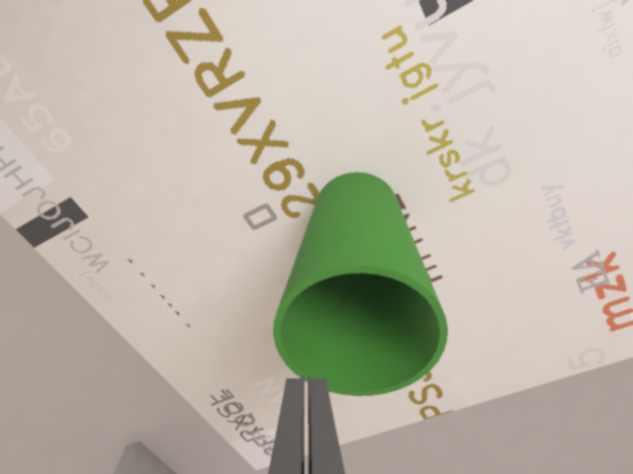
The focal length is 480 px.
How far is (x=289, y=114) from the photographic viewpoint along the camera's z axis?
24.8 cm

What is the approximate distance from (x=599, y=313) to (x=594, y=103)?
0.454 ft

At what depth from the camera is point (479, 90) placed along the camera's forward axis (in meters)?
0.236

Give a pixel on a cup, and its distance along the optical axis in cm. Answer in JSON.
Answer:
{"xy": [359, 309], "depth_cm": 24.0}

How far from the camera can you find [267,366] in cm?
34.5

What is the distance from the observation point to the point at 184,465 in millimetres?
1616

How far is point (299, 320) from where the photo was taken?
21.3 cm

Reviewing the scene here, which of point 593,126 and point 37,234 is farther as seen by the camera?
point 37,234

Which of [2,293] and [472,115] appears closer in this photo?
[472,115]

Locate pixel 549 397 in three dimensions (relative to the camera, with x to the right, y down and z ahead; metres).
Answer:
(0.650, 0.448, 1.345)

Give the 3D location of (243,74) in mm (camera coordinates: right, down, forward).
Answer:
(-36, -81, 239)

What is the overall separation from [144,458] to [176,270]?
149.4 cm

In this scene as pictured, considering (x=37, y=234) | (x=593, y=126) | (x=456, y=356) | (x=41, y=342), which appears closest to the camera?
(x=593, y=126)

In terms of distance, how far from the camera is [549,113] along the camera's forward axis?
24.0cm

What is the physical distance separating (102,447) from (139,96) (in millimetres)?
1666

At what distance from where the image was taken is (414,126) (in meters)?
0.248

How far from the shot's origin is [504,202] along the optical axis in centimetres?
26.7

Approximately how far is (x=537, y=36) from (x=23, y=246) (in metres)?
1.266
